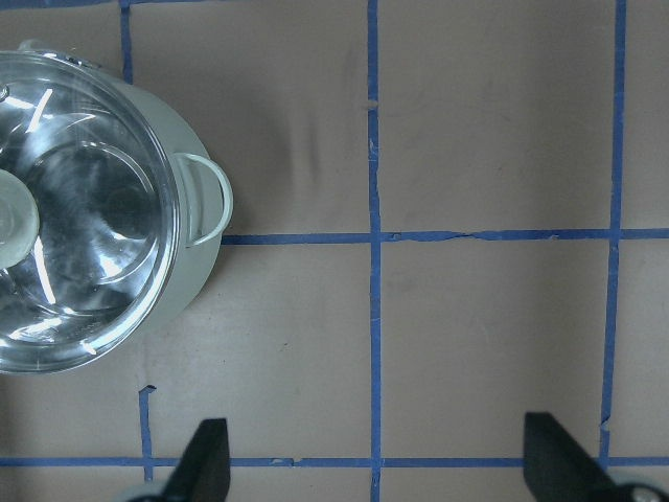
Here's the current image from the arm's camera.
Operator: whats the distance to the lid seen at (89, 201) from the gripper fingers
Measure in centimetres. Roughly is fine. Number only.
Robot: 39
